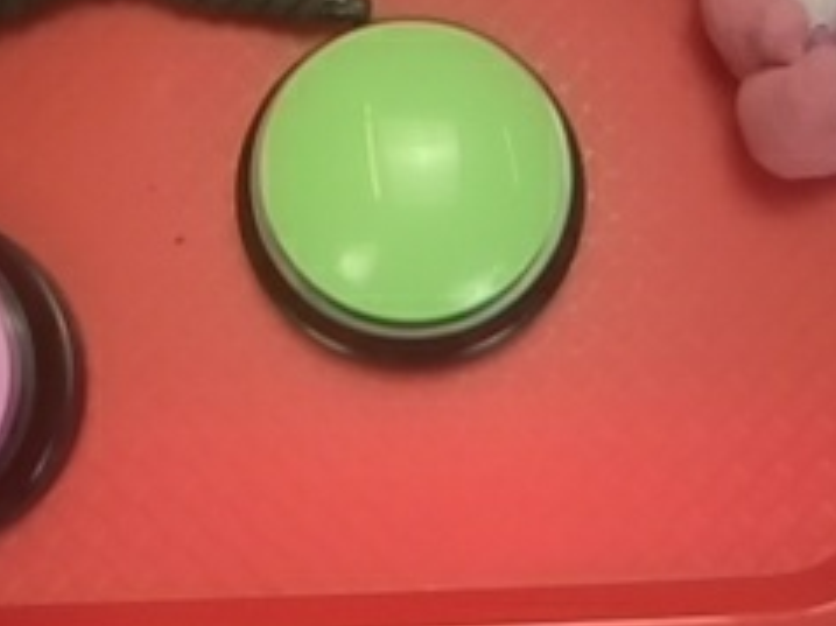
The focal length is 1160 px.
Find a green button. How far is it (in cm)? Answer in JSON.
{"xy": [414, 180], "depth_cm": 28.2}
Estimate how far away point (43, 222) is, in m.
0.303
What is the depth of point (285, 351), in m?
0.306
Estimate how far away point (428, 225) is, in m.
0.283
